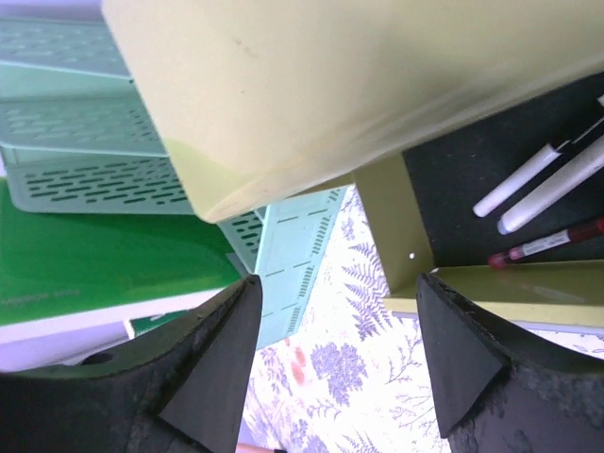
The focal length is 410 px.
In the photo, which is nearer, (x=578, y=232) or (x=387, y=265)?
(x=578, y=232)

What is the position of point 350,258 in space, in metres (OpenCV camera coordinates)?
(0.054, 0.034, 0.440)

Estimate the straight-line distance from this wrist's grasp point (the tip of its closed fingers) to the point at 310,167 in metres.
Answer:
0.043

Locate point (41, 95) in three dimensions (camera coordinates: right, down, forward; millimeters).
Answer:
(-269, -136, 451)

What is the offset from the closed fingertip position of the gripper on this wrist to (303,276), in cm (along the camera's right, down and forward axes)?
(-1.1, 4.1, 34.5)

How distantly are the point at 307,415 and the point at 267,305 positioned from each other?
0.827ft

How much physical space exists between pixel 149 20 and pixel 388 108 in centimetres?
14.5

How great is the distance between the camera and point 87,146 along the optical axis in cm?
42.3

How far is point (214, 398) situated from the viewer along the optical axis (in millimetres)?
96

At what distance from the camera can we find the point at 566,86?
0.208 metres

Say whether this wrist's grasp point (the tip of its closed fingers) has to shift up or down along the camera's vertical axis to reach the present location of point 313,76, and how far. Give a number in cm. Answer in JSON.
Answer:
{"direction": "up", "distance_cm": 6.4}

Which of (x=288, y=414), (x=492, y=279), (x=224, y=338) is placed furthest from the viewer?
(x=288, y=414)

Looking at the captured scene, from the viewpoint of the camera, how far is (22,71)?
0.442 meters

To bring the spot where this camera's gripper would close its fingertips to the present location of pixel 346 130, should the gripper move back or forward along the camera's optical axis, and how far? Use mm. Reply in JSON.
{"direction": "back", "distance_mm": 28}

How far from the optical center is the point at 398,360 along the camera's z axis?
41.0 centimetres

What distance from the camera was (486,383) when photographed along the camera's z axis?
2.91 inches

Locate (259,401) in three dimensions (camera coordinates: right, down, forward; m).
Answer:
(-0.083, 0.345, 0.808)

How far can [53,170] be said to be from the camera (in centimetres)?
49.5

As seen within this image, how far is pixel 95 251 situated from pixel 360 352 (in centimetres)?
30.5

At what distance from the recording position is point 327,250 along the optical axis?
18.62 inches

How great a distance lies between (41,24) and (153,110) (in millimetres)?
240

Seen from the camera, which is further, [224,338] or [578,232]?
[578,232]

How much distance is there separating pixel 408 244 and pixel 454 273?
0.040 metres

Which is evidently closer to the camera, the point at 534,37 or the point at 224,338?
the point at 534,37

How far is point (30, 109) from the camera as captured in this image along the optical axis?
1.439 ft

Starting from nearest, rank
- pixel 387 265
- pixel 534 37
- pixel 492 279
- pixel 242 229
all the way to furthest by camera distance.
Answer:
pixel 534 37
pixel 492 279
pixel 387 265
pixel 242 229

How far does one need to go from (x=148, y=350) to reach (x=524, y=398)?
0.067 metres
